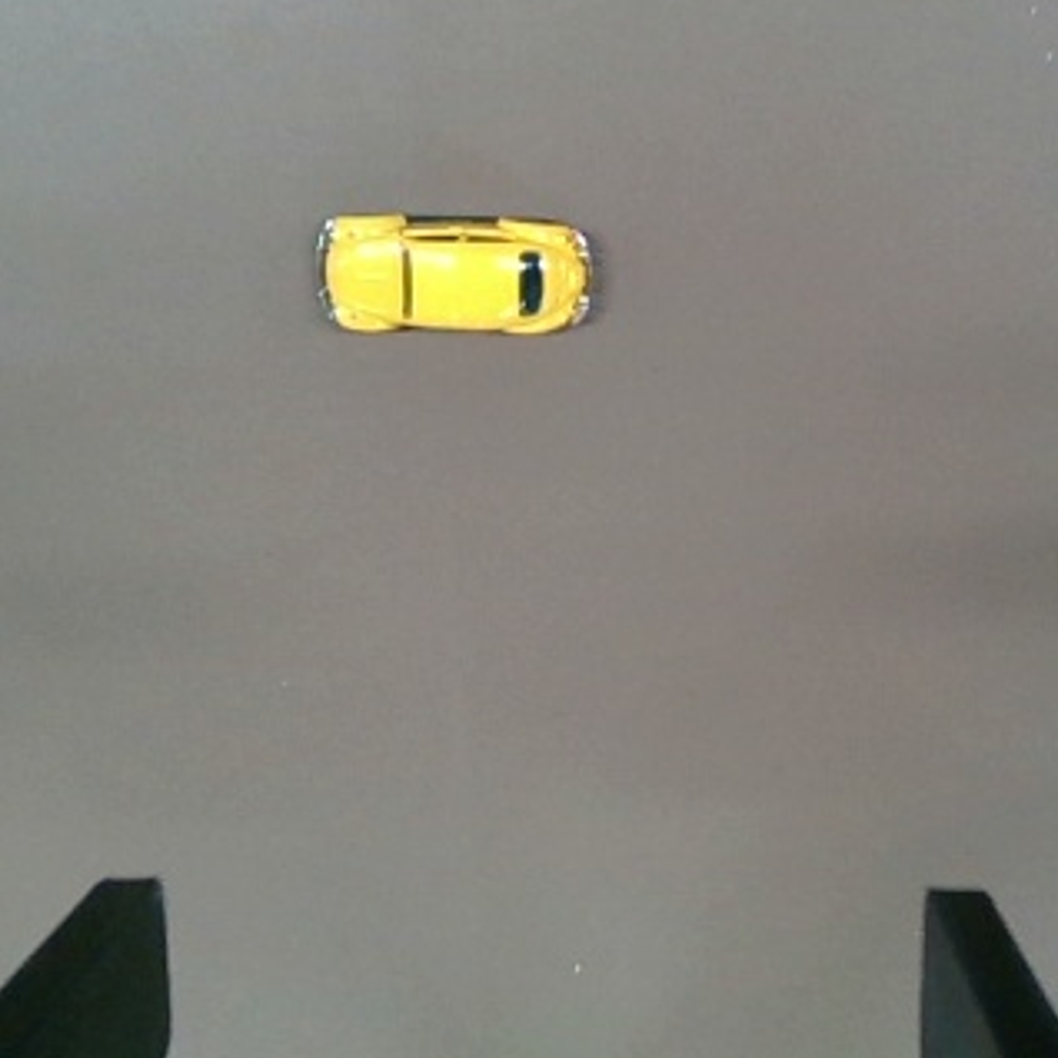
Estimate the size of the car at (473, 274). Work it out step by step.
True size ≈ 11.0 cm
Edge pixels: (320, 271), (590, 277)
Size in the image = sqrt((590 - 320)^2 + (277 - 271)^2) = 270 px
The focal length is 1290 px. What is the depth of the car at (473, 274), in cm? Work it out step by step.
Depth = focal length * true size / size in the image = 1290 * 11.0 / 270 = 52.6 cm
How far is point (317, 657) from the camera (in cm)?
59.8
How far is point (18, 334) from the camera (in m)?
0.558
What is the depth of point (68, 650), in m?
0.601
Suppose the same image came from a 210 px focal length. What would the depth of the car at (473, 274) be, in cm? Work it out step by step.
Depth = focal length * true size / size in the image = 210 * 11.0 / 270 = 8.6 cm
